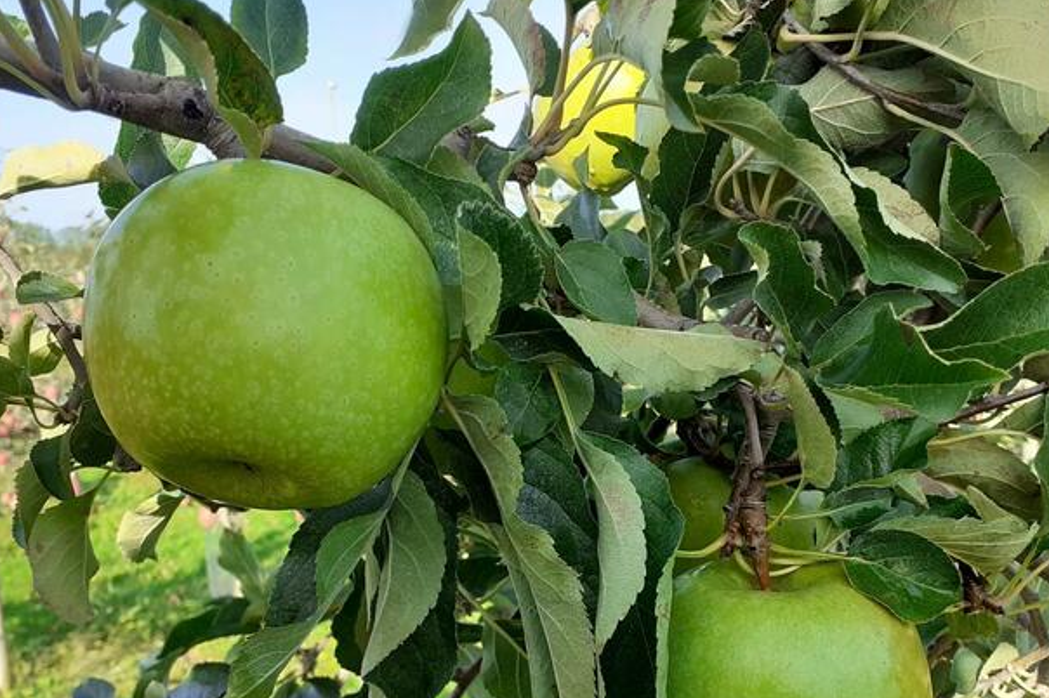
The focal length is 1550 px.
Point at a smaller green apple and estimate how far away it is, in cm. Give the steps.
Location: (711, 511)
Endpoints: (672, 497), (831, 528)
Apparent size = √((831 - 672)² + (528 - 497)²) = 162 px
True size ≈ 4.8 cm
Distance = focal length × true size / apparent size = 1550 × 4.8 / 162 = 45.9 cm
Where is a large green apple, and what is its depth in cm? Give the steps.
Location: (264, 335)
Endpoints: (94, 256), (428, 412)
Apparent size = √((428 - 94)² + (412 - 256)²) = 369 px
True size ≈ 8.6 cm
Distance = focal length × true size / apparent size = 1550 × 8.6 / 369 = 36.1 cm
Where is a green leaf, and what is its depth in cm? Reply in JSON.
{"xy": [537, 592], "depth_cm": 37.5}
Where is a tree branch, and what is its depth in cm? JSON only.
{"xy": [1042, 386], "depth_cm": 47.6}
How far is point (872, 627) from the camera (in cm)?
41.1
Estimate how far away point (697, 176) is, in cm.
47.0
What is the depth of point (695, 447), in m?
0.474
